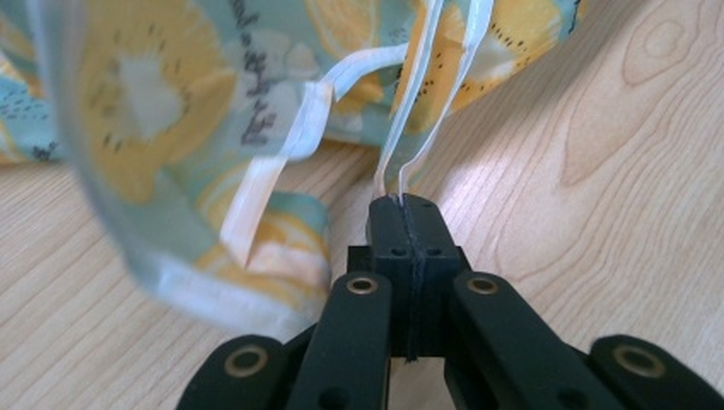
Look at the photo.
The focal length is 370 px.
Estimate depth: the spot at (x=525, y=175). A rough figure will do. roughly 5 inches
Compare the depth of the spot at (x=241, y=311) and the spot at (x=108, y=263). Which is farther? the spot at (x=108, y=263)
distance from camera to the spot at (x=306, y=322)? A rough figure will do. roughly 4 inches
